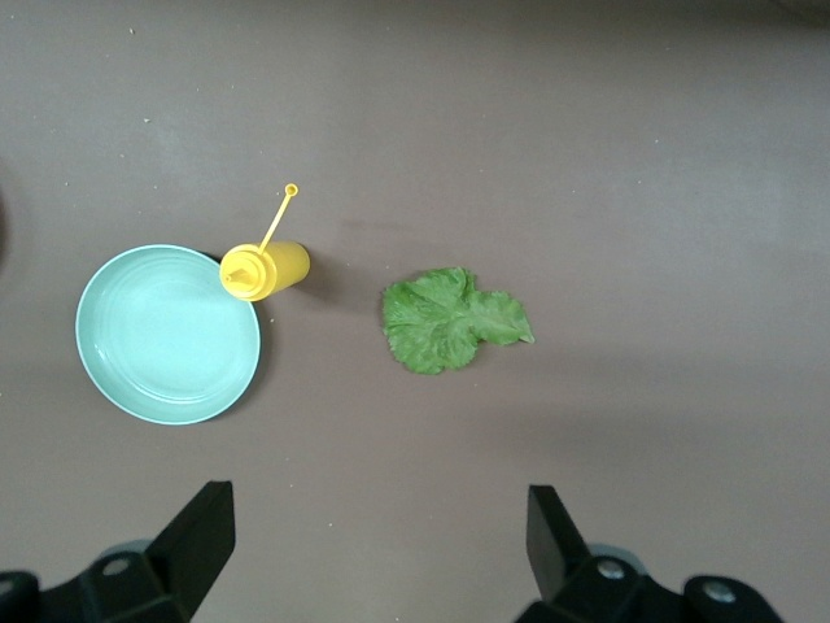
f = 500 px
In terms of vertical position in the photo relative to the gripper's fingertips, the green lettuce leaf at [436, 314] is further up.
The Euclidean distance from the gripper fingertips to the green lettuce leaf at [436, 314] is 0.393 metres.
